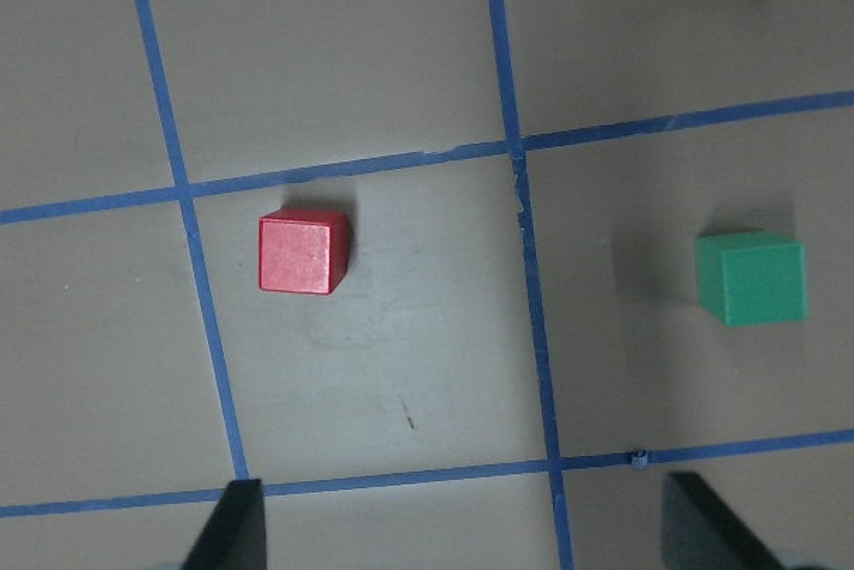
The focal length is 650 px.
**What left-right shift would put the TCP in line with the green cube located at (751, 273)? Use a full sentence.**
The lateral move that lines the hand up with the green cube located at (751, 273) is 0.197 m to the right.

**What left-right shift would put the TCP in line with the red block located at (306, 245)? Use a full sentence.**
The lateral move that lines the hand up with the red block located at (306, 245) is 0.080 m to the left.

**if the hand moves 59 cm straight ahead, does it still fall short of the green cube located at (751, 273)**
No

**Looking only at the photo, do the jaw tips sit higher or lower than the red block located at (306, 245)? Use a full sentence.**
In the photo, the jaw tips appear lower than the red block located at (306, 245).

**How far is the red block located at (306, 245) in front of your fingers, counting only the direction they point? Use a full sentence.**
Along where the gripper points, the separation between its tips and the red block located at (306, 245) is 0.265 m.

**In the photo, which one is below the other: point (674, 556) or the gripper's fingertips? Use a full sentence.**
In the photo, point (674, 556) is below the gripper's fingertips.

